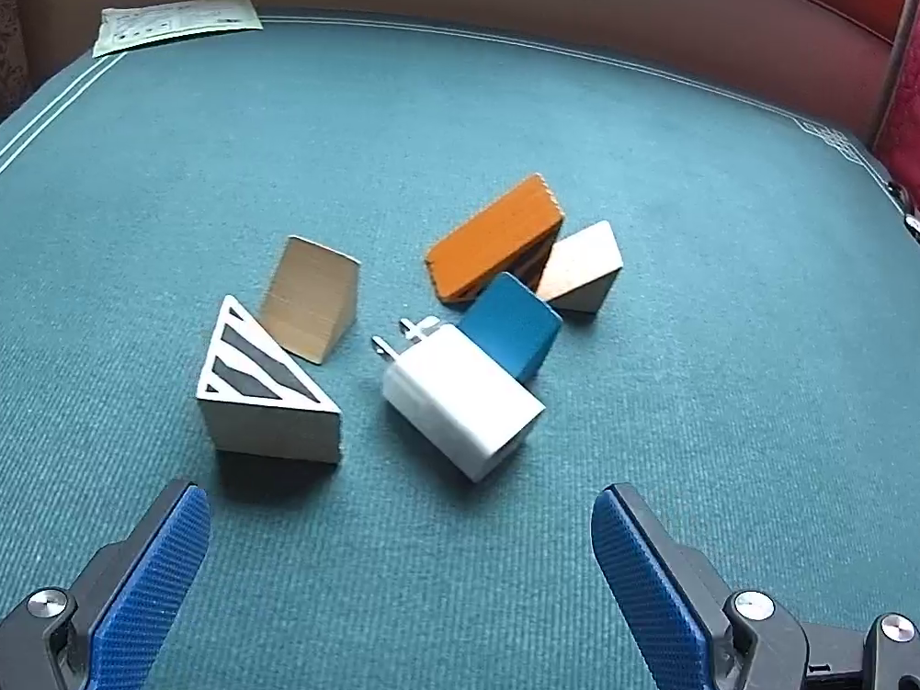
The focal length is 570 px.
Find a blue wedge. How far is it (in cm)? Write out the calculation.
Location: (512, 324)
Edge pixels: (478, 295), (546, 355)
Size in pixels = √((546 − 478)² + (355 − 295)²) = 91 px
Actual size ≈ 3.2 cm
Distance = focal length × actual size / size in pixels = 570 × 3.2 / 91 = 20.0 cm
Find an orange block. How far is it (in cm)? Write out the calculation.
Location: (492, 246)
Edge pixels: (438, 299), (562, 210)
Size in pixels = √((562 − 438)² + (299 − 210)²) = 153 px
Actual size ≈ 6.0 cm
Distance = focal length × actual size / size in pixels = 570 × 6.0 / 153 = 22.4 cm
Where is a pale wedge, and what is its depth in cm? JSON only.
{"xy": [579, 265], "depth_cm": 22.1}
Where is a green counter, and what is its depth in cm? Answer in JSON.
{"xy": [28, 260], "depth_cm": 22.1}
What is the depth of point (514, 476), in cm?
17.6
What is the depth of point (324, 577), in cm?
14.8
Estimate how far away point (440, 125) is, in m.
0.323
